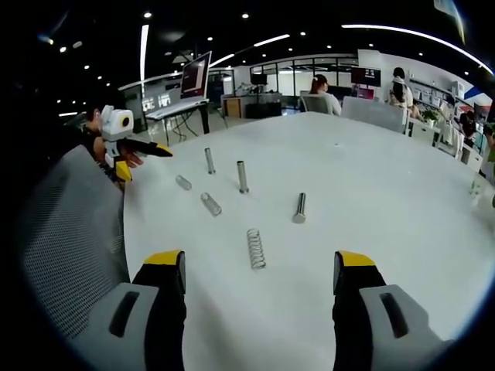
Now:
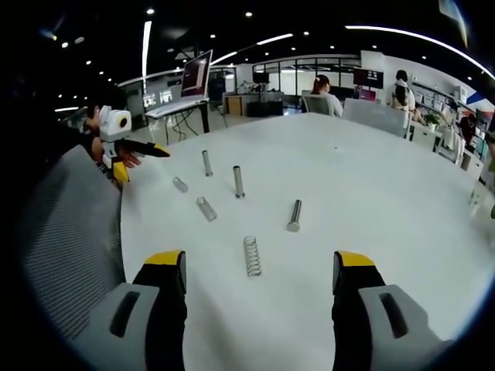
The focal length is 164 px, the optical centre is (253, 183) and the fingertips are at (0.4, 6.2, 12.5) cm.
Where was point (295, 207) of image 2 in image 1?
[299, 200]
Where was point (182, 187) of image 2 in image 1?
[185, 185]
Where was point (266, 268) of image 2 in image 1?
[270, 261]
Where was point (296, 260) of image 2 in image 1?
[301, 252]
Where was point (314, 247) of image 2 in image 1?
[319, 238]
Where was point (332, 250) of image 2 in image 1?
[334, 247]
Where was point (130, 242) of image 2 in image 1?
[133, 241]
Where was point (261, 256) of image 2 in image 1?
[264, 249]
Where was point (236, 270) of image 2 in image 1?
[238, 265]
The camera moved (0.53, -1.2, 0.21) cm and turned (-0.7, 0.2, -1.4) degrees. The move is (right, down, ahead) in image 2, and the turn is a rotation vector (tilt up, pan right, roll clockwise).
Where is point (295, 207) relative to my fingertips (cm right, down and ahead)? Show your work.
Same point in image 1: (299, 200)
Lens distortion: small
Corrected for the turn = (299, 200) rotated by (0.7, -0.2, 1.4) degrees = (298, 199)
Shift in y = 199 − 207 = -8 px, too small to triangulate
Depth ≈ 25.2 cm
Right of the camera ≈ 6.6 cm
Down from the camera ≈ 3.9 cm
Offset = (right, down, depth) − fingertips = (6.6, 3.9, 25.2) − (0.4, 6.2, 12.5) = (6.2, -2.3, 12.7) cm
Between the fingers? no
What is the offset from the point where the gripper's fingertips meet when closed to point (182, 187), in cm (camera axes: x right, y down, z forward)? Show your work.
Same point in image 1: (185, 185)
Lens distortion: small
Corrected for the turn = (185, 185) rotated by (0.7, -0.2, 1.4) degrees = (184, 181)
Shift in y = 181 − 187 = -6 px, too small to triangulate
Depth ≈ 32.5 cm
Right of the camera ≈ -15.1 cm
Down from the camera ≈ 0.9 cm
Offset = (right, down, depth) − fingertips = (-15.1, 0.9, 32.5) − (0.4, 6.2, 12.5) = (-15.5, -5.3, 20.0) cm
Between the fingers? no
